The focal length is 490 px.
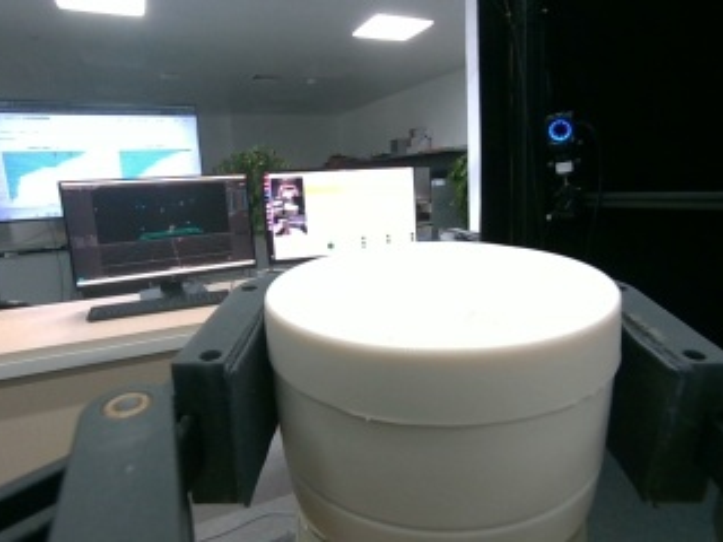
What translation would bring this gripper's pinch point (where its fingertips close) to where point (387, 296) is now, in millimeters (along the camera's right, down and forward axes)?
(-13, -2, -31)

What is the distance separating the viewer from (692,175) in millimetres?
953

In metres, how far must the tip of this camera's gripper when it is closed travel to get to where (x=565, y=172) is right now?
1.190

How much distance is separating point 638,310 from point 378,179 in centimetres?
193.8

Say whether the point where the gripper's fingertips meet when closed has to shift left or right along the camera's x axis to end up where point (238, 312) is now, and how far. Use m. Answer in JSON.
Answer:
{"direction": "left", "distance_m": 0.039}

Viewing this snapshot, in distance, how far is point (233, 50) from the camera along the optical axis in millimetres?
4427

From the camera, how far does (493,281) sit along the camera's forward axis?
0.085 metres

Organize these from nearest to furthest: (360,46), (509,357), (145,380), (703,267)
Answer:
1. (509,357)
2. (703,267)
3. (145,380)
4. (360,46)

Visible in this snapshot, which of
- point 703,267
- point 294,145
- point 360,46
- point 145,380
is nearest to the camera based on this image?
point 703,267

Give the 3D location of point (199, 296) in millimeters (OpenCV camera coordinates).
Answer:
(-521, 84, 1620)

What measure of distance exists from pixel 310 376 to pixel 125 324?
1501 millimetres

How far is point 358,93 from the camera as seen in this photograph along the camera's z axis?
575.3 centimetres

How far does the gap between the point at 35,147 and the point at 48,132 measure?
14.0cm

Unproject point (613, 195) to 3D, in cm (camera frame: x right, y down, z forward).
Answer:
(58.6, -17.6, 110.4)

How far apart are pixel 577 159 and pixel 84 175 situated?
11.509ft

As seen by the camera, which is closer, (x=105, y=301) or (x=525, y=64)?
(x=525, y=64)

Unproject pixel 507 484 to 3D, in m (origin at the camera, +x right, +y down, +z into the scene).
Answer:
(0.020, 0.029, 0.066)

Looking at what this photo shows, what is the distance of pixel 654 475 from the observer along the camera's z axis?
7.6cm

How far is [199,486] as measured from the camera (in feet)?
0.259

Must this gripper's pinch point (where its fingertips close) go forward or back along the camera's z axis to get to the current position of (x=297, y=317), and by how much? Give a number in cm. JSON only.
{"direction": "back", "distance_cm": 3.8}

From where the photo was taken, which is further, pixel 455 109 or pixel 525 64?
pixel 455 109

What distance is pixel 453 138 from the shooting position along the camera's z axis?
5.314m

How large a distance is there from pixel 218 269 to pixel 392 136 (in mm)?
4625

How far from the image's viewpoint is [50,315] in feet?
5.256

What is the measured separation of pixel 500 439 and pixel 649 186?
116.6 cm

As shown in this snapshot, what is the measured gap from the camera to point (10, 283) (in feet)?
12.284
